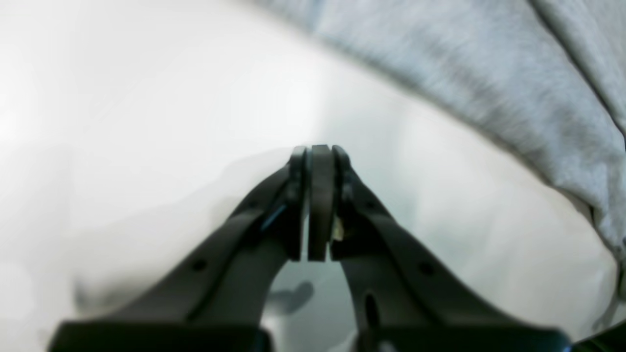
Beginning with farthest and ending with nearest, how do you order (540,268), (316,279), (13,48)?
(540,268)
(316,279)
(13,48)

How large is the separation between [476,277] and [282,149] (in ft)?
0.51

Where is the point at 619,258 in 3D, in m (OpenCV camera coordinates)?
(0.263, 0.070, 0.226)

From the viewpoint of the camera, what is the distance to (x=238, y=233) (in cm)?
7.2

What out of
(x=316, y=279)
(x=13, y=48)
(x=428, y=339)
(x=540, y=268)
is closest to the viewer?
(x=428, y=339)

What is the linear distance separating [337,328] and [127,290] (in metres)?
0.10

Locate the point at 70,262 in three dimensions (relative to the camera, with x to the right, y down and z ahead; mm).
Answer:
(-96, 32, 101)

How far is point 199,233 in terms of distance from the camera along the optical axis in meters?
0.11

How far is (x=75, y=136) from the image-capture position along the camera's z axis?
0.09 metres

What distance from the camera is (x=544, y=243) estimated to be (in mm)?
188

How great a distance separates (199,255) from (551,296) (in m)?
0.27

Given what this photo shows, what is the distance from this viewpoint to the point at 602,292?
0.23m

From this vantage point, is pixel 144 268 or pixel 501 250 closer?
pixel 144 268

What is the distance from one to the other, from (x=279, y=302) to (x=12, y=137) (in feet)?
0.39

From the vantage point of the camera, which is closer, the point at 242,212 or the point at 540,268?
the point at 242,212

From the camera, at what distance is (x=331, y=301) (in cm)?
13.8

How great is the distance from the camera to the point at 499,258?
0.18 metres

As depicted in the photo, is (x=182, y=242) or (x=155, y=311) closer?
(x=155, y=311)

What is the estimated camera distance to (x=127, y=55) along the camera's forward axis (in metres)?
0.09

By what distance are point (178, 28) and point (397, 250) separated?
0.338ft

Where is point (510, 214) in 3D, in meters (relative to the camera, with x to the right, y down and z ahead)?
(0.123, 0.023, 0.169)

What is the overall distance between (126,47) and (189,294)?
0.285 ft

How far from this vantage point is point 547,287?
0.20 m
